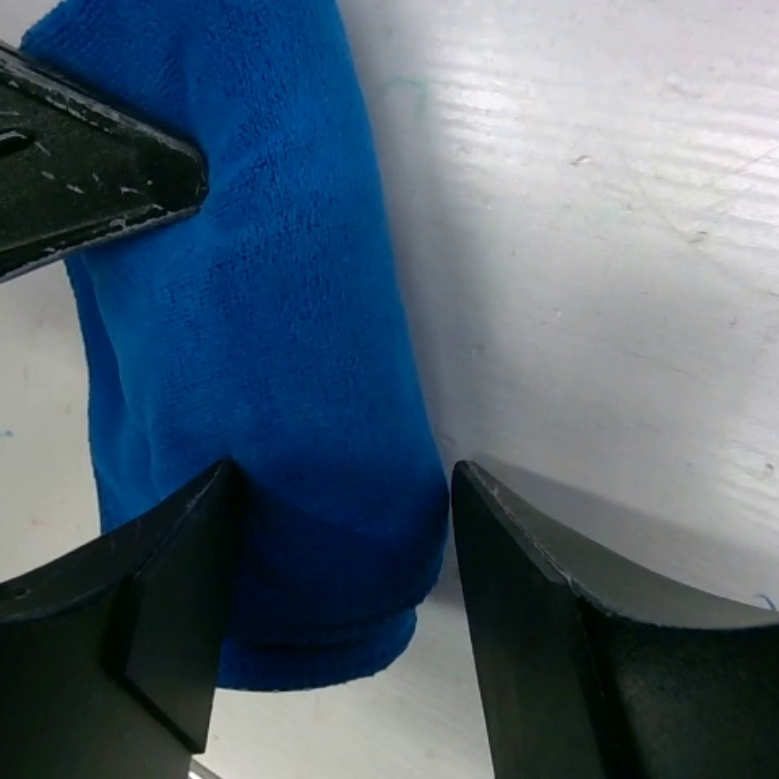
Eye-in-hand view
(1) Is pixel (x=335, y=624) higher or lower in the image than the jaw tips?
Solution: lower
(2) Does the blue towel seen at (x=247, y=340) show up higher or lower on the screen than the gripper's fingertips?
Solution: higher
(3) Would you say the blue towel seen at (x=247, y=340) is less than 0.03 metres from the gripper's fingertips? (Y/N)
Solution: N
